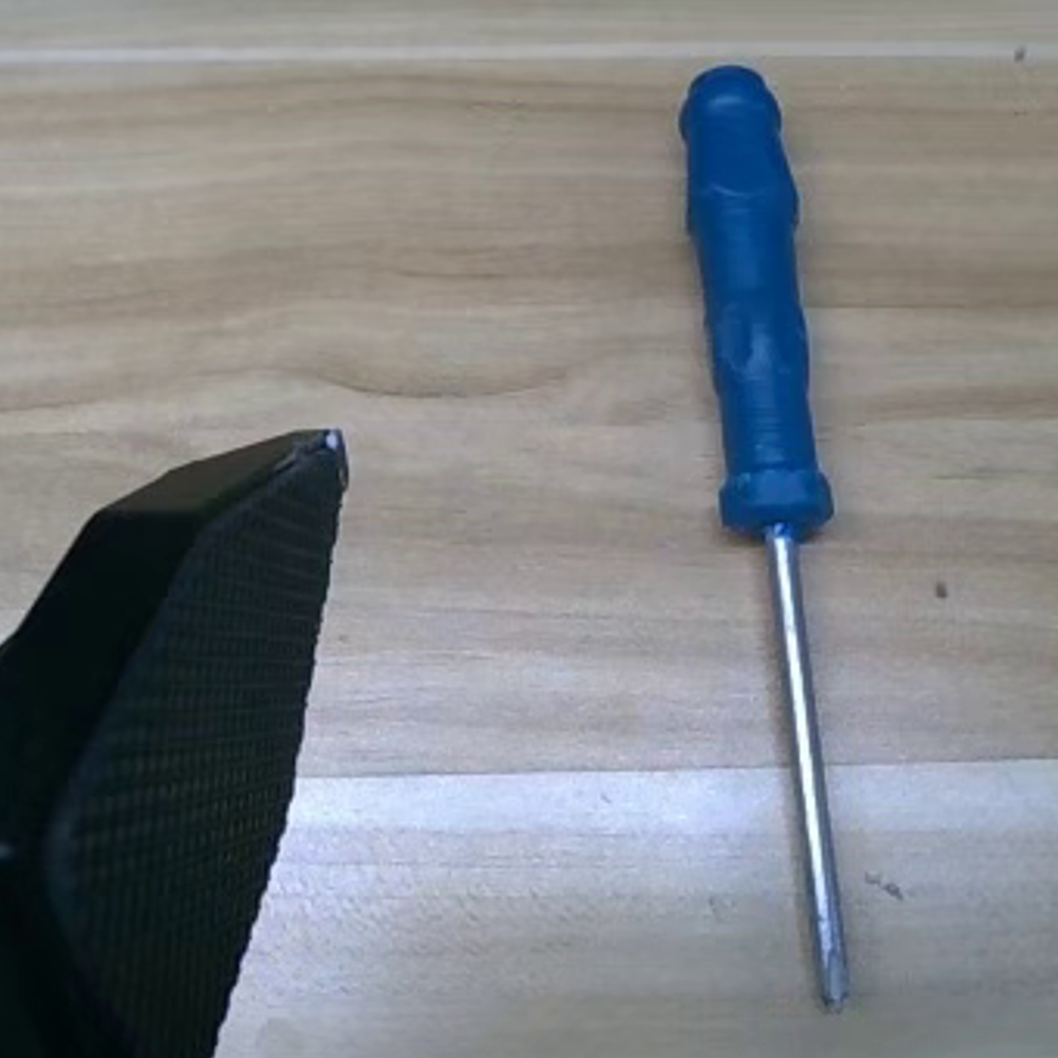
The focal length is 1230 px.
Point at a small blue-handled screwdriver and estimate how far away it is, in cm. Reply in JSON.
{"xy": [739, 175], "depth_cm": 21.8}
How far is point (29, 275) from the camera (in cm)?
22.8
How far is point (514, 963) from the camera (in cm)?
18.4
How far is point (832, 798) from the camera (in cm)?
19.4
